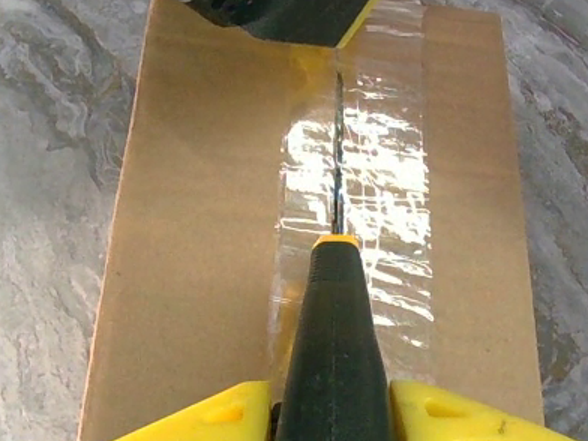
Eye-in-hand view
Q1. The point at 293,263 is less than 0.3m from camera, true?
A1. Yes.

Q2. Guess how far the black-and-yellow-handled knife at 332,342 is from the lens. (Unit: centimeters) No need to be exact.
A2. 9

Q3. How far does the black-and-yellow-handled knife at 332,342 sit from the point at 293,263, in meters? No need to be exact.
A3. 0.09

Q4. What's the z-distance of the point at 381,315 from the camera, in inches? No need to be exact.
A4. 7

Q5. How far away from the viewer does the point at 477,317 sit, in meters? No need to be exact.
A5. 0.18

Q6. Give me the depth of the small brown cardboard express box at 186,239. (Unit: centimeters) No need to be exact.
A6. 17

